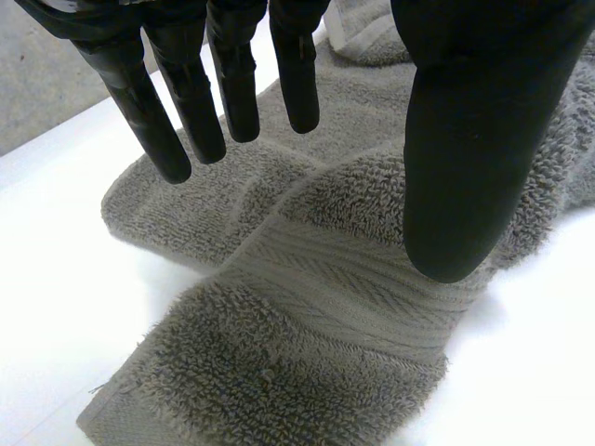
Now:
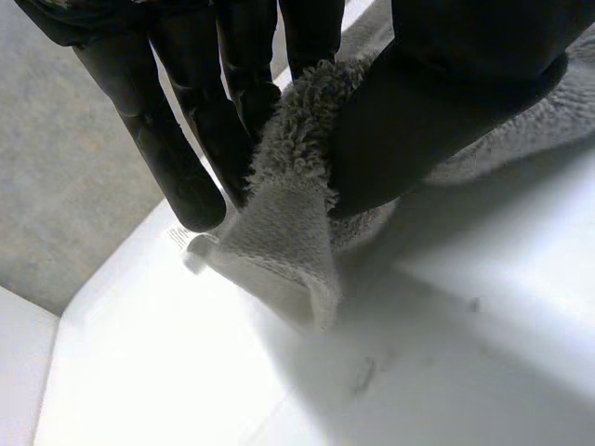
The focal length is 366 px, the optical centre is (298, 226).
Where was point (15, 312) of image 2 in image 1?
out of view
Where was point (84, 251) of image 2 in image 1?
out of view
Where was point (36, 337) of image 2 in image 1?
out of view
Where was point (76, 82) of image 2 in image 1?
out of view
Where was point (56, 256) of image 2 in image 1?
out of view
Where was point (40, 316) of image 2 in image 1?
out of view
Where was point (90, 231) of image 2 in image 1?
out of view
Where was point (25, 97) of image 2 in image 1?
out of view
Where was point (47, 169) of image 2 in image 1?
out of view
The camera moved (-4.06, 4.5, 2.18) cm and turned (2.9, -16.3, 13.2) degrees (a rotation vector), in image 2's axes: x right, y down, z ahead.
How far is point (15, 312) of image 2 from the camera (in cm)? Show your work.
Same point in image 1: out of view, so can't triangulate
Depth by eye ≈ 52.5 cm
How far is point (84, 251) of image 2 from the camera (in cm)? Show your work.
Same point in image 1: out of view, so can't triangulate
Depth by eye ≈ 61.3 cm
